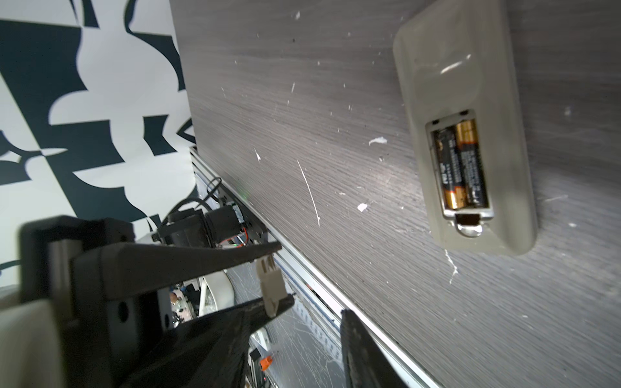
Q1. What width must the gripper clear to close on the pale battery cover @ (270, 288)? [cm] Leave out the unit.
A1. 1.0

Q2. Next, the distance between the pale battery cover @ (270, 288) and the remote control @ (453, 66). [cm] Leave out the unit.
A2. 13.5

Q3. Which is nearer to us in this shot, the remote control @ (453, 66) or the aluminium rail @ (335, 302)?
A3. remote control

